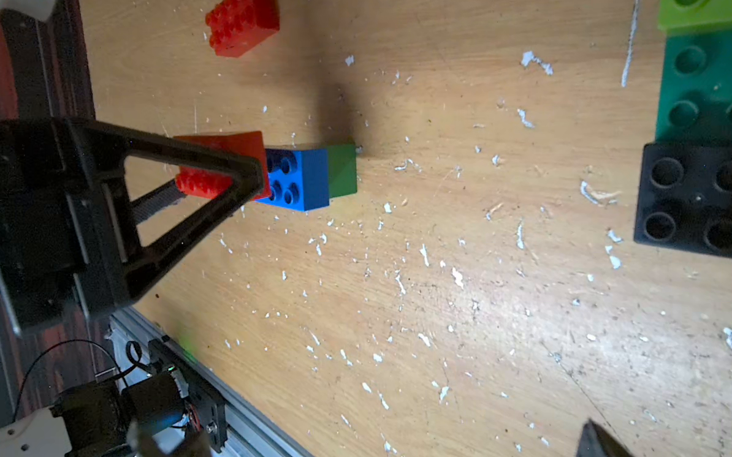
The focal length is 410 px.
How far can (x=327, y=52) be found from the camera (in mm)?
270

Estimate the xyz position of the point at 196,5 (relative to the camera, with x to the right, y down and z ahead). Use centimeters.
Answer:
(-15.3, -19.0, 37.6)

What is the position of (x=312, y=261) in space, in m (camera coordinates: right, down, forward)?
(-0.041, 0.024, 0.325)

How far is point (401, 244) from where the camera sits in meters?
0.257

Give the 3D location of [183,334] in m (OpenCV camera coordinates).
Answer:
(-0.236, 0.127, 0.550)

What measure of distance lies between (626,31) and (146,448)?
0.649 ft

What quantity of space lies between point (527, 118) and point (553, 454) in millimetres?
159

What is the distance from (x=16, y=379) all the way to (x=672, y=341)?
90.8cm

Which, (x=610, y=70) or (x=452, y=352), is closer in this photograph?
(x=610, y=70)

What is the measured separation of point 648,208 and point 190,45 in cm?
40.3

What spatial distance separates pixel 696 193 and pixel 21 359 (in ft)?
2.985

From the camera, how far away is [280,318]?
1.226 ft

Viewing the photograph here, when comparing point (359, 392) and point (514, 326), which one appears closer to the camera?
point (514, 326)

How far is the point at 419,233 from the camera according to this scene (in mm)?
245

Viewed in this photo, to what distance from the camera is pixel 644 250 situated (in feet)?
0.541

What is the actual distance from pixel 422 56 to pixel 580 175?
0.333 ft

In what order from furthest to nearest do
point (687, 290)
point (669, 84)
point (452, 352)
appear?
1. point (452, 352)
2. point (687, 290)
3. point (669, 84)

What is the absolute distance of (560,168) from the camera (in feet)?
0.594

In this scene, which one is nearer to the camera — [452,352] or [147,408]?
[452,352]

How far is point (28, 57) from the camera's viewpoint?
617 mm

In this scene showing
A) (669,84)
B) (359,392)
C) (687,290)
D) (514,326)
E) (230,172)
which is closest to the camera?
(669,84)

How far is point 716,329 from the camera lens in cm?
15.3

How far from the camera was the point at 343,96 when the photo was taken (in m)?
0.267
